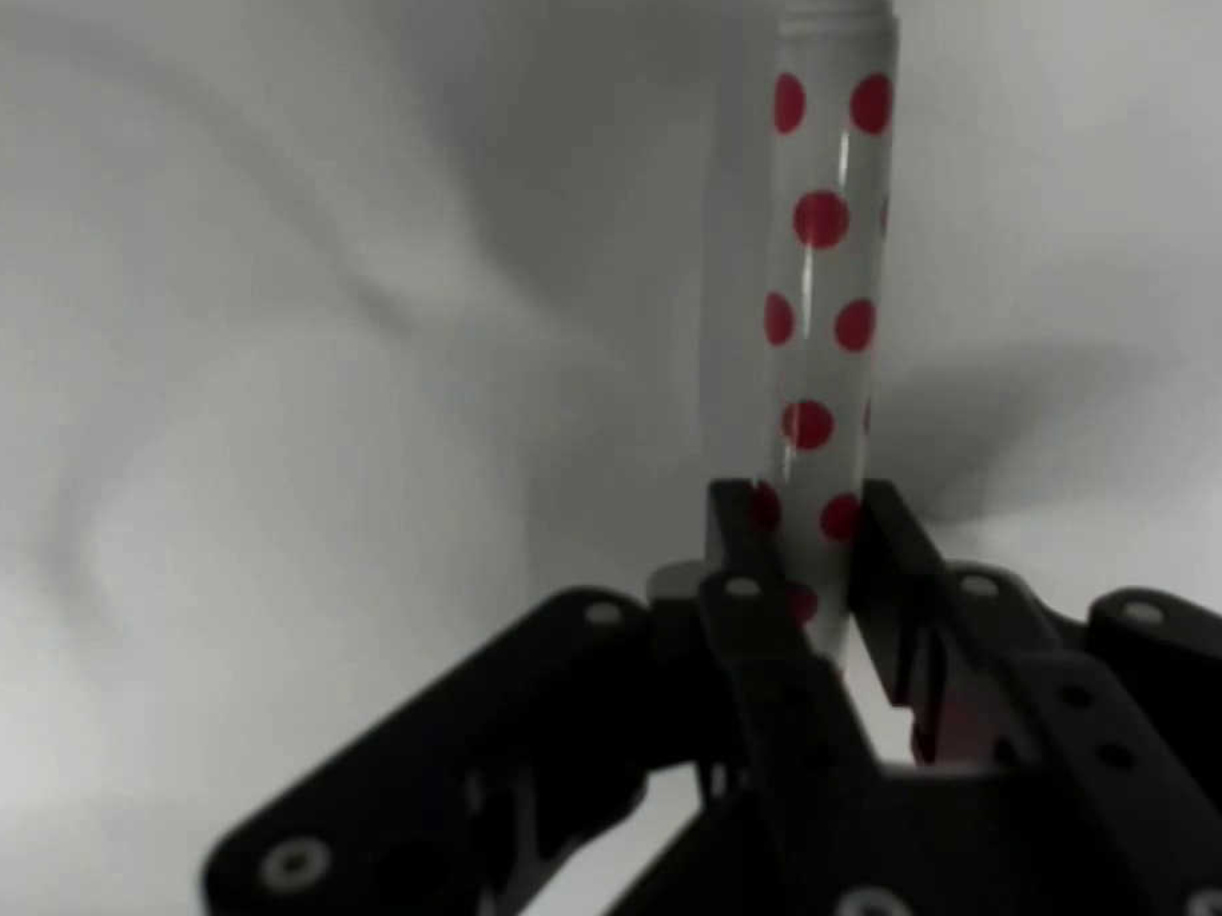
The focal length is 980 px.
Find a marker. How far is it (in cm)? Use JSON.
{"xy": [828, 263], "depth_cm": 14.0}
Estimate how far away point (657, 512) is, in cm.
18.3
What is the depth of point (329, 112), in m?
0.164
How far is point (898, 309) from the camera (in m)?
0.169
